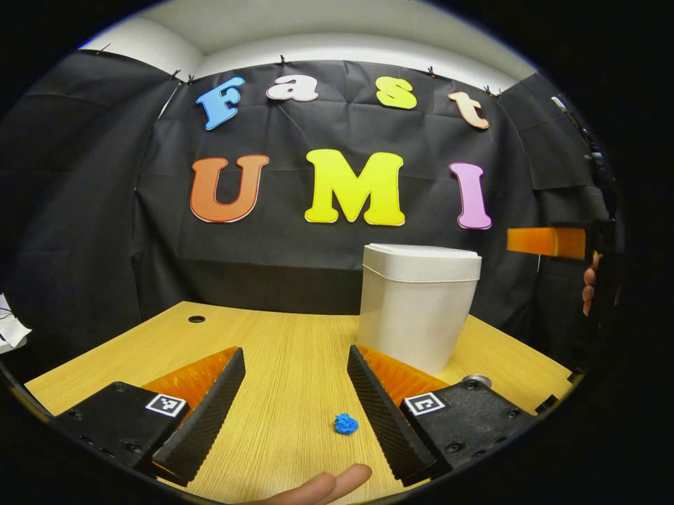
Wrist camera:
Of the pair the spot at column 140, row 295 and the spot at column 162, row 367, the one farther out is the spot at column 140, row 295.
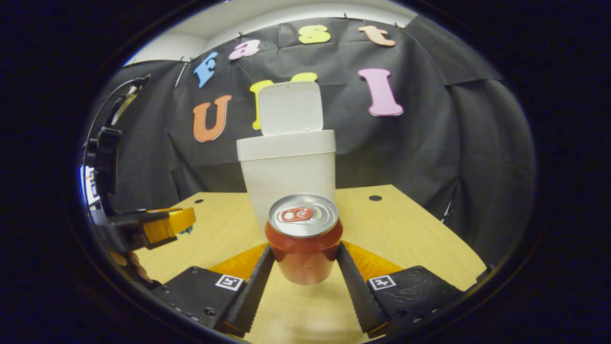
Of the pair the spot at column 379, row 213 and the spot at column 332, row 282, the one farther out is the spot at column 379, row 213.
